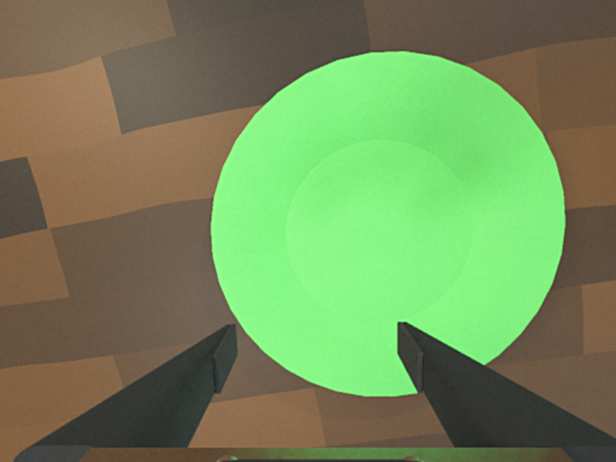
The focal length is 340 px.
- How far is the spot at pixel (19, 75) from me, looking through this camera? No need to be exact.
- Looks like 24 centimeters.
- Is the plate located at (387, 218) less than 50 centimeters away from where the picture was taken?
- yes
- Work out how far the spot at pixel (335, 394) is from the camera's viewpoint. No need to be exact.
- 27 centimeters from the camera.
- Is it more than 60 centimeters from the camera to the spot at pixel (342, 144)?
- no
